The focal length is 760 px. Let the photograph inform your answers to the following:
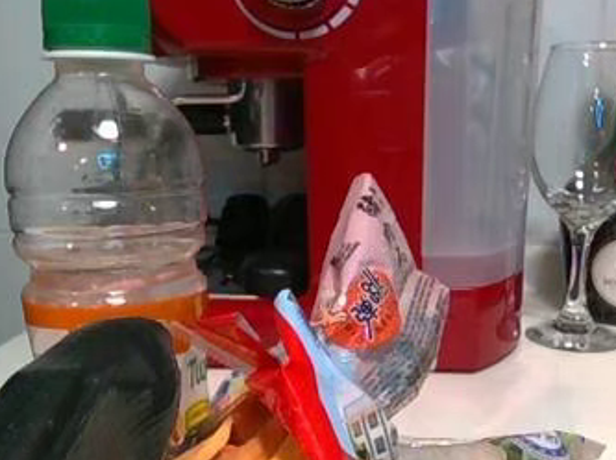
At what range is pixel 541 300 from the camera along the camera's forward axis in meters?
0.584

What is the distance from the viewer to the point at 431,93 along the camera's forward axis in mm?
436

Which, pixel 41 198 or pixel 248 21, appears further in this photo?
pixel 248 21

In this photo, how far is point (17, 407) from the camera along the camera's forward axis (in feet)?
0.232

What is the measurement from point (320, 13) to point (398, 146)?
3.39 inches

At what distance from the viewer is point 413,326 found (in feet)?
0.781

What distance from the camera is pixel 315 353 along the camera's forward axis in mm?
180

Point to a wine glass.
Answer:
[581, 183]

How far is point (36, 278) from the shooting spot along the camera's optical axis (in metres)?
0.220

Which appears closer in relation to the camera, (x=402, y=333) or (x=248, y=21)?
(x=402, y=333)

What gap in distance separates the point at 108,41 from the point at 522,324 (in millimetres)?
413

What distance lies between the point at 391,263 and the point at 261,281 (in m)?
0.250

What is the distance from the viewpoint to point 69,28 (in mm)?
211

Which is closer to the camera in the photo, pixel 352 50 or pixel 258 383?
pixel 258 383

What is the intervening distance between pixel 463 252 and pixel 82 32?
11.60 inches

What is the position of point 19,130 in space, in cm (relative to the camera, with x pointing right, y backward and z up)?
(-8.2, -22.3, 2.8)

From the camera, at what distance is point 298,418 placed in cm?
17.3

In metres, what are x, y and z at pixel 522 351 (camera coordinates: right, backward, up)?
(0.145, -0.497, -0.083)
